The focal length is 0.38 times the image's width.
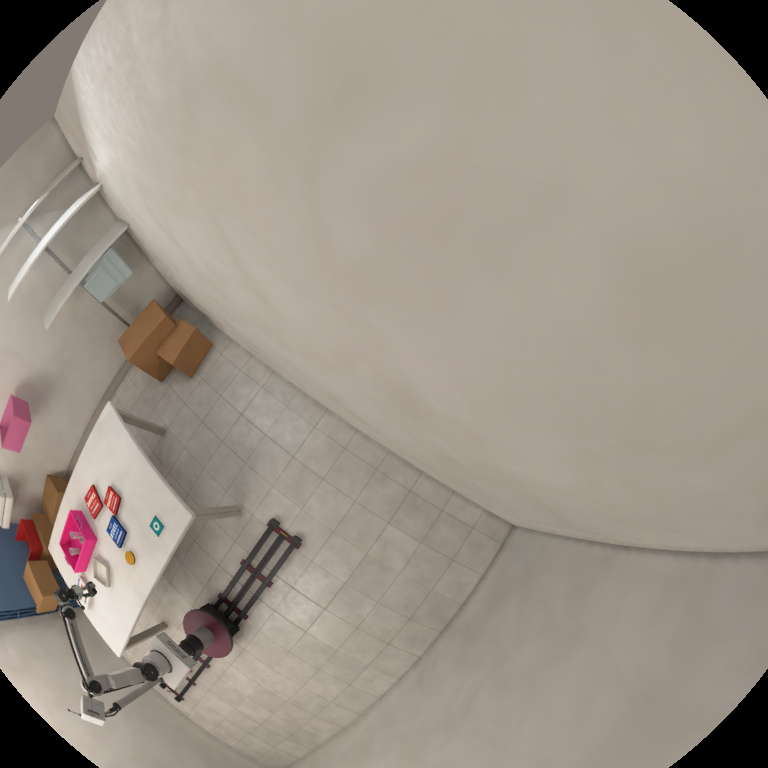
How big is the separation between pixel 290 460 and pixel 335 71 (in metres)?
2.286

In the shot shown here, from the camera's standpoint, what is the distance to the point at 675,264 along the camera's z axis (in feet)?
0.489

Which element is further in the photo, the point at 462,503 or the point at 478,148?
the point at 462,503

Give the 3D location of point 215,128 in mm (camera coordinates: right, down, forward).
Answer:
(-295, -448, 299)

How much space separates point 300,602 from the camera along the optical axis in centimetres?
174.0

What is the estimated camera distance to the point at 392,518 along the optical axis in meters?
2.010

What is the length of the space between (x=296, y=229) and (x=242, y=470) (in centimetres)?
214.9

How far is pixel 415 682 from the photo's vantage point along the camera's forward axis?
1328 mm

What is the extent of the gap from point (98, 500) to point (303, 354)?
1.927m

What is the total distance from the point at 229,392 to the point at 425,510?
193.3cm

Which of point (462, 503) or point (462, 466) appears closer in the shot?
point (462, 466)

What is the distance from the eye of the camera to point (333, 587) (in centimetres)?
180.2

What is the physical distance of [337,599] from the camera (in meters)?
1.766

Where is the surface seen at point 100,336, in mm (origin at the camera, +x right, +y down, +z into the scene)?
(-2820, -472, 1846)

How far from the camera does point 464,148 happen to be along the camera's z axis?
0.201 metres

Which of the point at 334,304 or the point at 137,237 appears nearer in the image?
the point at 334,304

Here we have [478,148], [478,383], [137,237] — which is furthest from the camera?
[137,237]

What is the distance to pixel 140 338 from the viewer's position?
6.200 ft

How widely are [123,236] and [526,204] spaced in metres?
3.054

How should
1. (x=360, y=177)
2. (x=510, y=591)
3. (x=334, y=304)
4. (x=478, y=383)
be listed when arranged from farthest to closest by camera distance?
(x=510, y=591), (x=334, y=304), (x=478, y=383), (x=360, y=177)

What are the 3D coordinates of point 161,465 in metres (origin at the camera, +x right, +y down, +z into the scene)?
(-2.076, 0.760, 2.054)

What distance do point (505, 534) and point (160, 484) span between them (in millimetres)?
2507

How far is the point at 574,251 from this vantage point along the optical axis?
0.224 metres
